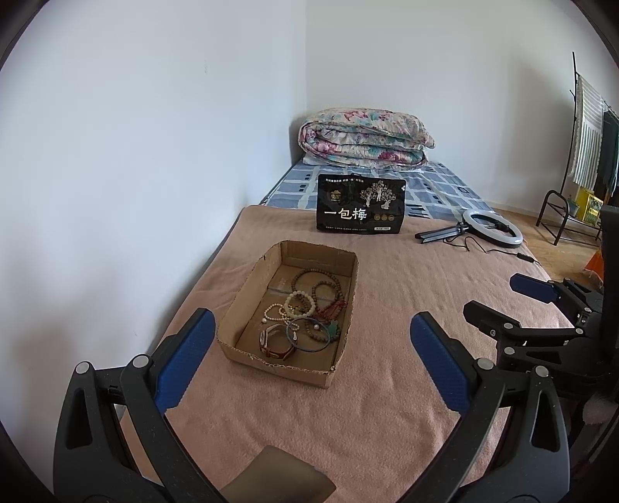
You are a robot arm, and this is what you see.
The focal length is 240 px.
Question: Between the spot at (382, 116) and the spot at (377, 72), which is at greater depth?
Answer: the spot at (377, 72)

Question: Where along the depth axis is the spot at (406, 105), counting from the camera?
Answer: 1.38 meters

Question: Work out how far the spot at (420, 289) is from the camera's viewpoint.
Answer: 0.45 meters

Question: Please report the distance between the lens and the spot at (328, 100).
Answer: 1.46 meters

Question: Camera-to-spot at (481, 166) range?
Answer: 1.49 meters

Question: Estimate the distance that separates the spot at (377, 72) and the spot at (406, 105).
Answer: 0.31 meters

